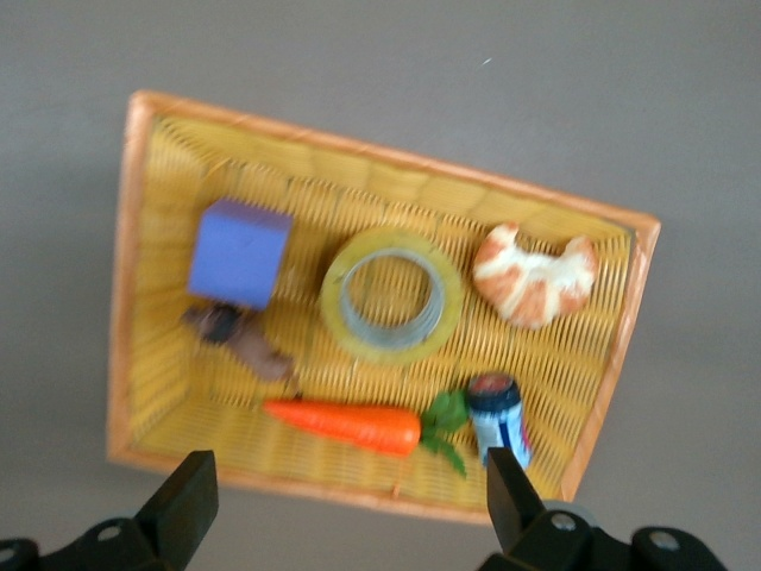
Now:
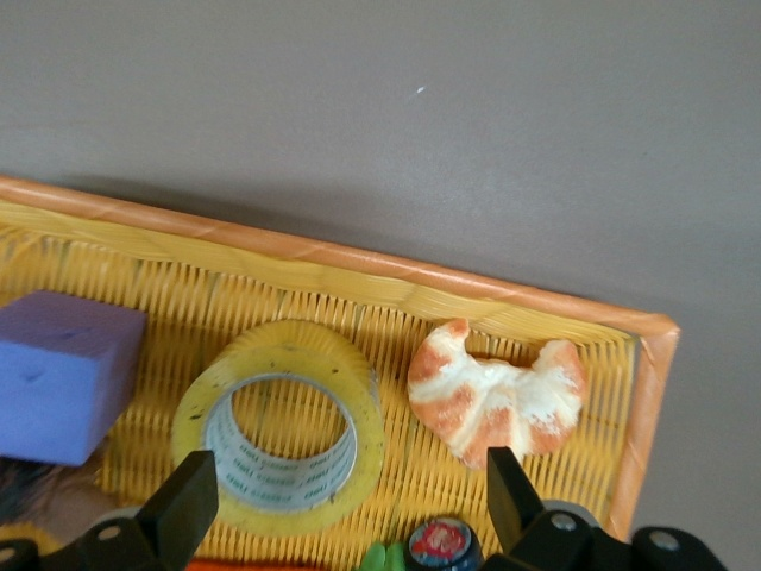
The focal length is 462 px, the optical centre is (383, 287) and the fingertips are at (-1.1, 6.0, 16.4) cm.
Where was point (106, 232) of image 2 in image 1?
[284, 153]
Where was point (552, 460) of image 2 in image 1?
[571, 327]
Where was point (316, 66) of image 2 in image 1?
[415, 43]
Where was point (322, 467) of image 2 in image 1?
[412, 326]
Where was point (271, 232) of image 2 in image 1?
[400, 152]
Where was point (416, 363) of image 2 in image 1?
[481, 250]
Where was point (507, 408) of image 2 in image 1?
[543, 280]
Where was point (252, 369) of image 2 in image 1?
[377, 247]
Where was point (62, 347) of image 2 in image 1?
[264, 225]
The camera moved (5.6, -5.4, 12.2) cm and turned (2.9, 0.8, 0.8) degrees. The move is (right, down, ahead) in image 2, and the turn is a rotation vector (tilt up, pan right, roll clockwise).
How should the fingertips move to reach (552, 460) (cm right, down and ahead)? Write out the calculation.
Same point in image 1: (571, 327)
Lens distortion: small
Corrected for the turn = (571, 327) rotated by (-2.9, -0.8, -0.8) degrees = (565, 348)
Parallax in y = 348 - 460 = -112 px
Pixels from centre = 348 - 287 = 61 px
Depth = (focal length * move down - pixels from centre * move ahead) / parallax = (462 * (-5.4) - 61 * 12.2) / (-112) = (-2494.8 - 744.2) / (-112) = -3239 / (-112) = 28.9 cm
Right of the camera ~ 10.7 cm
Down from the camera ~ 10.9 cm
From the fingertips = (right, down, depth) - fingertips = (10.7, 10.9, 28.9) - (-1.1, 6.0, 16.4) = (11.8, 4.9, 12.5) cm
Between the fingers? no
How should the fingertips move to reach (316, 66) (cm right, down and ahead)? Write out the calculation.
Same point in image 1: (415, 43)
Lens distortion: small
Corrected for the turn = (415, 43) rotated by (-2.9, -0.8, -0.8) degrees = (405, 72)
Parallax in x = 405 - 316 = 89 px
Pixels from centre = 405 - 383 = 22 px
Depth = (focal length * move right - pixels from centre * move ahead) / parallax = (462 * 5.6 - 22 * 12.2) / 89 = (2587.2 - 268.4) / 89 = 2318.8 / 89 = 26.1 cm
Right of the camera = (x - centre x) * depth / focal length = (316 - 383) * 26.1 / 462 = -3.8 cm
Down from the camera = (y - centre y) * depth / focal length = (66 - 287) * 26.1 / 462 = -12.5 cm
From the fingertips = (right, down, depth) - fingertips = (-3.8, -12.5, 26.1) - (-1.1, 6.0, 16.4) = (-2.7, -18.5, 9.7) cm
Between the fingers? no
